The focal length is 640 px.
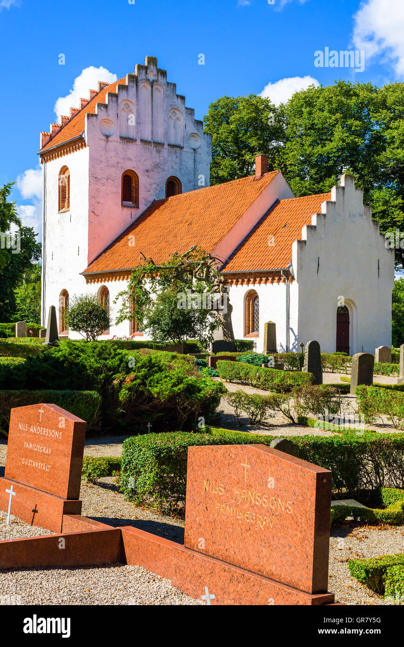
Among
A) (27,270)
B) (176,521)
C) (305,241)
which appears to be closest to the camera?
(176,521)

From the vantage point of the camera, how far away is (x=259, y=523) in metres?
4.43

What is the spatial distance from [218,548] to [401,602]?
1.61 meters

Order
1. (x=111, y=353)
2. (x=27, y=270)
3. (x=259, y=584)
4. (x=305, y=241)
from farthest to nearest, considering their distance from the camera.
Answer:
(x=27, y=270)
(x=305, y=241)
(x=111, y=353)
(x=259, y=584)

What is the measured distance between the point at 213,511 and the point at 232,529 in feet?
0.70

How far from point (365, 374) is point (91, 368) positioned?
8089 mm

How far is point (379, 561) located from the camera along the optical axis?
5492 millimetres

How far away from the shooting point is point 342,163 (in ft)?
118

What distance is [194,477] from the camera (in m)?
4.93

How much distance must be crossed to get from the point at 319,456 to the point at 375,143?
1229 inches

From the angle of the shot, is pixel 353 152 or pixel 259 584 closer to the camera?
pixel 259 584

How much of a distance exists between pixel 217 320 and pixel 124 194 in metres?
13.1

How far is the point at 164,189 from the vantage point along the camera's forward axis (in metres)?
35.8

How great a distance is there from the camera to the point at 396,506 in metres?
7.66

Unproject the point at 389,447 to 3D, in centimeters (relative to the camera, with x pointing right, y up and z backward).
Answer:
(240, -159, -822)

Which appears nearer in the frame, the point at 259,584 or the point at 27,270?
the point at 259,584

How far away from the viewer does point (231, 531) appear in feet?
15.2

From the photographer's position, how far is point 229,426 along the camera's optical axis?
40.9 feet

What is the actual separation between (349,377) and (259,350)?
4787mm

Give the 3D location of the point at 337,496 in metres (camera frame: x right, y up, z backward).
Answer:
(1.67, -2.15, -7.93)

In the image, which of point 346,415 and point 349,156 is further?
point 349,156

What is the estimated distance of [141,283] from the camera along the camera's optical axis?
1069 inches
